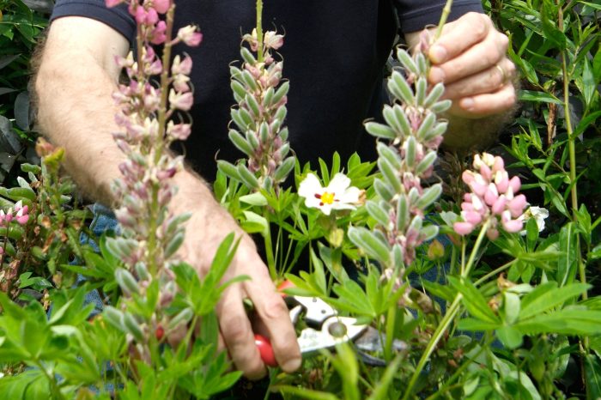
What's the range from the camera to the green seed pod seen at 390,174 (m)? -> It's 0.930 metres away.
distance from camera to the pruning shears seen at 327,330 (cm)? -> I'd say 101.9 centimetres.
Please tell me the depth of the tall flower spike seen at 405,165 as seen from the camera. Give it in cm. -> I'd estimate 93.3 centimetres.
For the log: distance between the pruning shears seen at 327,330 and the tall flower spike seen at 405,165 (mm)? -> Just about 176 millimetres.
